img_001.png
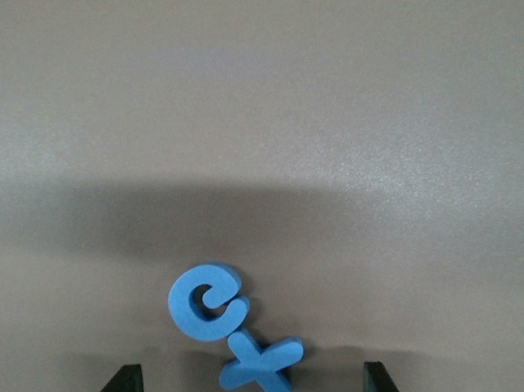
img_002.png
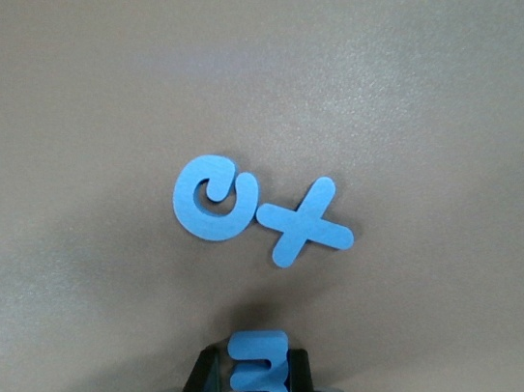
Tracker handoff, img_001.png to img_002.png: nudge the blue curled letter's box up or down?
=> up
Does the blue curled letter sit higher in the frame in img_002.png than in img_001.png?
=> yes
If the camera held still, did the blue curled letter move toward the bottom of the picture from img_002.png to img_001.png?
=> yes
